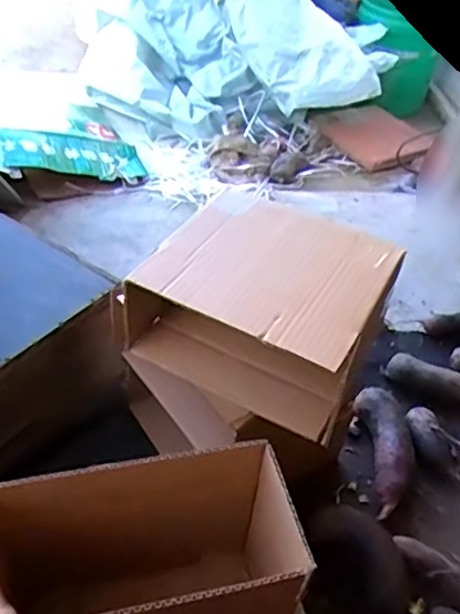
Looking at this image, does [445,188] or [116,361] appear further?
[445,188]

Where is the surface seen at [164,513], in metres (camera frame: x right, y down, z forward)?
(-0.067, 0.211, 0.645)

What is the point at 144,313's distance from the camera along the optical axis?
0.806 m

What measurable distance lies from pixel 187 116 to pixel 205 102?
85mm

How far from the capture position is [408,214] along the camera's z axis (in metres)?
1.534

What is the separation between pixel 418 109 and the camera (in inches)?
80.98

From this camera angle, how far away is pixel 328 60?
160.1cm

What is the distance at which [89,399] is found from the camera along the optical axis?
103.4cm

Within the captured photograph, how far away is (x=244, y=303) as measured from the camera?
0.691 metres

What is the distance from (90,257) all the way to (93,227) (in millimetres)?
105

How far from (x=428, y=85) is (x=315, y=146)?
1.694 feet

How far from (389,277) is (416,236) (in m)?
0.821

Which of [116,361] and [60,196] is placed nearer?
[116,361]

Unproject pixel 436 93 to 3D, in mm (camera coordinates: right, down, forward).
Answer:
(681, -705, 2025)

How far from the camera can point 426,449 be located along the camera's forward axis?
97.2 centimetres

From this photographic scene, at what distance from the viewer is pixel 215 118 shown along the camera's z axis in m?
1.776

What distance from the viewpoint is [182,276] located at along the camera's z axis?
28.49 inches

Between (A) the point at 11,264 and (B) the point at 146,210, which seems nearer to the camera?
(A) the point at 11,264

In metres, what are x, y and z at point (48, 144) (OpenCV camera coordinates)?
(-0.462, -0.414, 1.616)

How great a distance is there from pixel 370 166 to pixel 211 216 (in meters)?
1.075

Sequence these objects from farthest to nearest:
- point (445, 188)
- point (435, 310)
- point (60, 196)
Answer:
point (60, 196) → point (445, 188) → point (435, 310)

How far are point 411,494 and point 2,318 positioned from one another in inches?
27.81

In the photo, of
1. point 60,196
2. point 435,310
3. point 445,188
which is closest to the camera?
point 435,310
